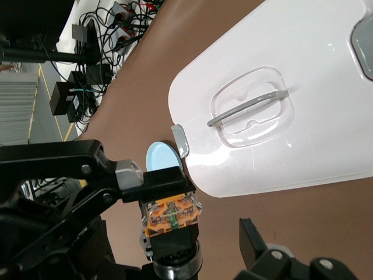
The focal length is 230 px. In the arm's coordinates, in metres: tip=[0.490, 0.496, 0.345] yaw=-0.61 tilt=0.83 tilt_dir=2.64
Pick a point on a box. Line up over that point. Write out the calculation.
Box: pixel (280, 105)
Spot straight below the gripper: (173, 223)
Offset right in the picture ≈ -0.017 m, ignoring height (the point only appears right of the landing spot because of the viewpoint)
Offset up in the picture ≈ 0.077 m
Picture right, in the arm's axes = (cos(yaw), sin(yaw)) = (cos(-0.61), sin(-0.61)) = (0.820, -0.573)
Picture up, in the arm's axes = (-sin(yaw), cos(yaw)) = (0.573, 0.820)
Move = offset right × picture right + offset up × picture up = -0.017 × (0.820, -0.573) + 0.077 × (0.573, 0.820) = (0.030, 0.073) m
New position = tip + move = (0.490, 0.496) + (0.030, 0.073) = (0.520, 0.569) m
Distance to move = √(0.030² + 0.073²) = 0.079 m
Lined up before moving (within 0.02 m)? 0.079 ≥ 0.02, so no
